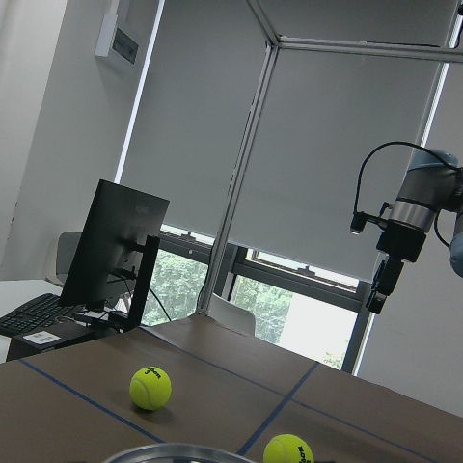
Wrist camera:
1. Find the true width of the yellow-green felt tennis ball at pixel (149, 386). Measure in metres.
0.067 m
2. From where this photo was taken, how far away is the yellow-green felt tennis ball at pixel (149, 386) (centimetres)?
71.0 cm
